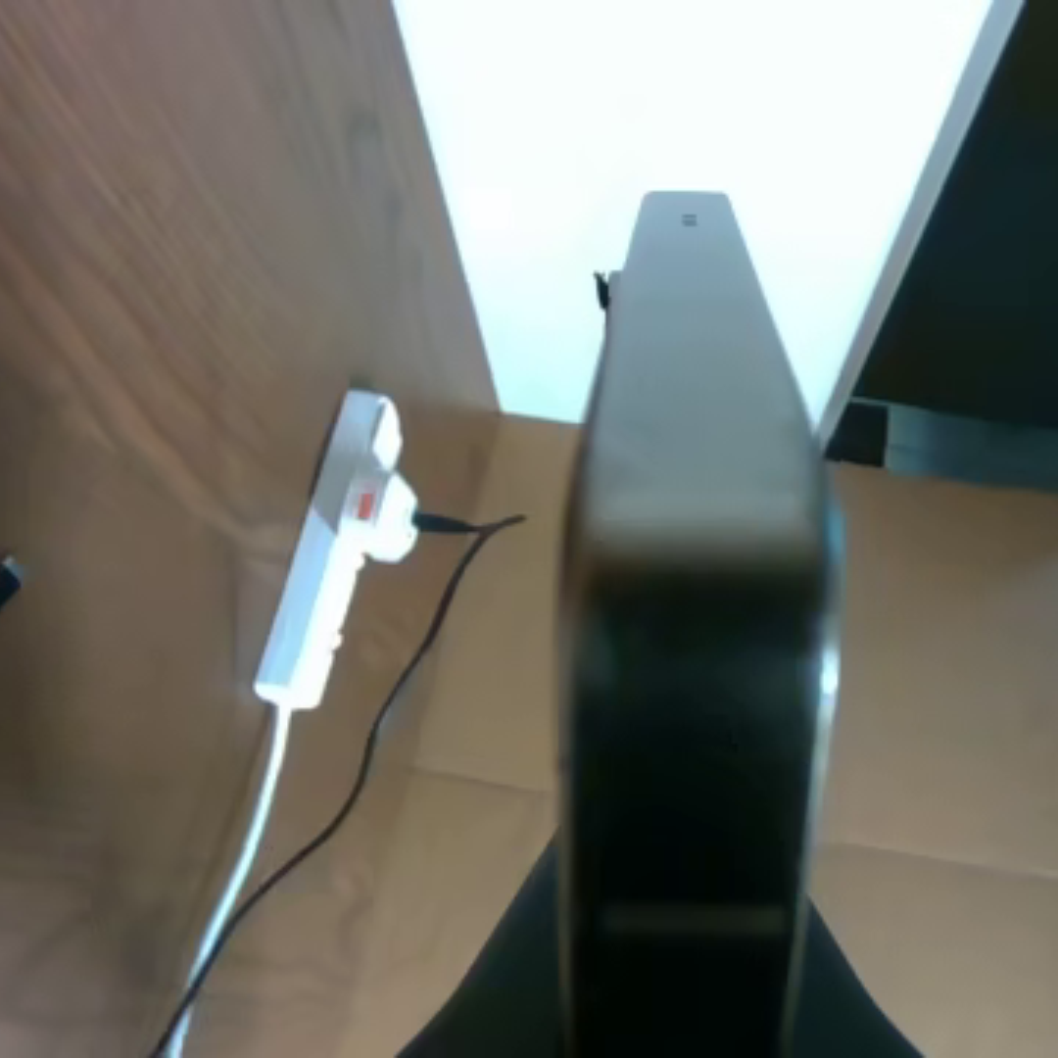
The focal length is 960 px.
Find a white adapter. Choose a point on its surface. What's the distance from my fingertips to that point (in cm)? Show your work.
Where the fingertips would meet: pixel (651, 870), depth: about 9.5 cm
White adapter: pixel (362, 509), depth: about 58.7 cm
Ahead = object depth - fingertip depth = 58.7 - 9.5 = 49.2 cm
Right of the fingertips: about -18.2 cm
Down from the fingertips: about -4.8 cm
Total distance = sqrt(ahead^2 + right^2 + down^2) = sqrt(49.2^2 + (-18.2)^2 + (-4.8)^2) = 52.7 cm
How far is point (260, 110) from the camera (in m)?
0.452
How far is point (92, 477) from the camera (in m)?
0.378
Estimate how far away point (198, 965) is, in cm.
55.4
